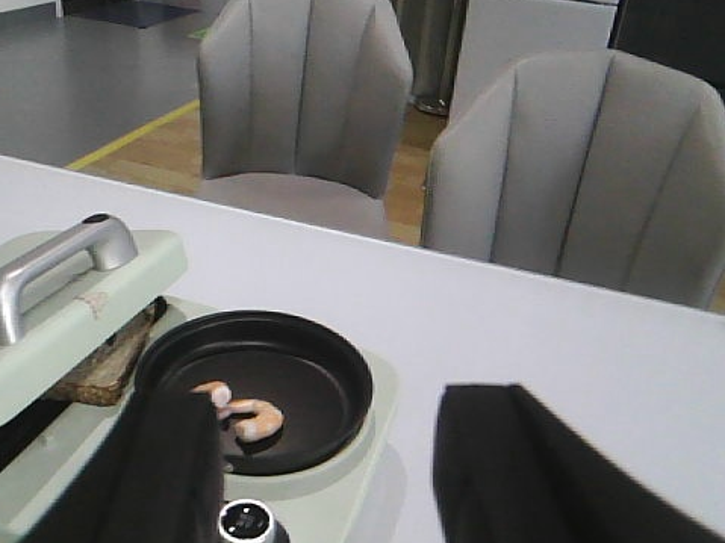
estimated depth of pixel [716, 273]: 1139 mm.
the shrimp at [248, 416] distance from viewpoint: 511 mm.
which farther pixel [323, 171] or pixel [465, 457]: Pixel [323, 171].
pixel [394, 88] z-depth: 1631 mm.
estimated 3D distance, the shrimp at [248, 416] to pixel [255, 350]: 81 mm.
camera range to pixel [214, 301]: 740 mm.
